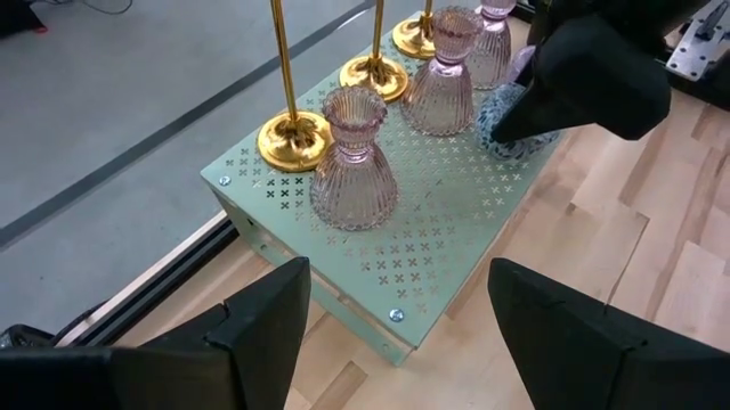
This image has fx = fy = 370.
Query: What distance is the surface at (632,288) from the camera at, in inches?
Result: approx. 15.9 inches
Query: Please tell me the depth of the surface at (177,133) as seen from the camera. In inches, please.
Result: approx. 62.1 inches
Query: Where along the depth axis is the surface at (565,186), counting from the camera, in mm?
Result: approx. 476 millimetres
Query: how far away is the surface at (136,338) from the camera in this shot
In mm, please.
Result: approx. 359 millimetres
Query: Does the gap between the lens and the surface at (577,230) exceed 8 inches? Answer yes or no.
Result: yes
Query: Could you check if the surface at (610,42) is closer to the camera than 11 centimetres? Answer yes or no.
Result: no
